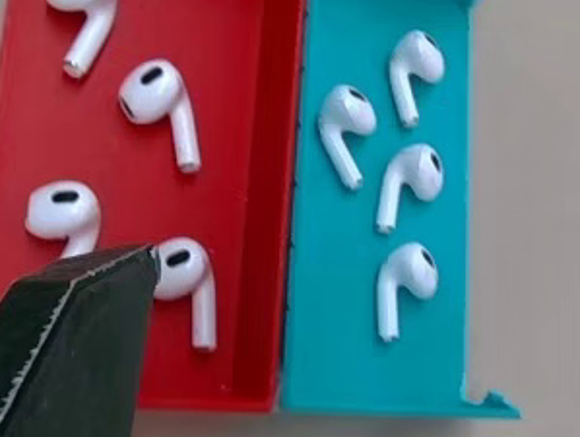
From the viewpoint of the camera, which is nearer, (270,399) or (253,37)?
(270,399)

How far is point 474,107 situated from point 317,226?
75 mm

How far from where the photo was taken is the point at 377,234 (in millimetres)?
240

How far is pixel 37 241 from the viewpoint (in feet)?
0.664

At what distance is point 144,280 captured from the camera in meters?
0.101

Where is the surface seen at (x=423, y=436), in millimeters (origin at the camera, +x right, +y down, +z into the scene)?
(41, 67, 232)

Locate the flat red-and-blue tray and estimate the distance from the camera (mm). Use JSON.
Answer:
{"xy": [245, 22], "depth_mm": 237}

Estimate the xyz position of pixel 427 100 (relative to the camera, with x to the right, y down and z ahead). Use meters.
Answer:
(0.047, -0.040, 0.256)

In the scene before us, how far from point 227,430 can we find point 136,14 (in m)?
0.120

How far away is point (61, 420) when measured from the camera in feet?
0.230

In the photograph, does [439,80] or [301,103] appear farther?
[439,80]

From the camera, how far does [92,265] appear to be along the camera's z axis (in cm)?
9.0

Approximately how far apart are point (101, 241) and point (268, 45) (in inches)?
2.99

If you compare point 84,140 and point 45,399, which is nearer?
point 45,399

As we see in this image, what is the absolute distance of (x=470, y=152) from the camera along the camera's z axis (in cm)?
25.9

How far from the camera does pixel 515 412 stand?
8.52 inches

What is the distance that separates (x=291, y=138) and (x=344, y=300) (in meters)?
0.056

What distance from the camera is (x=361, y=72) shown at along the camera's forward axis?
249mm
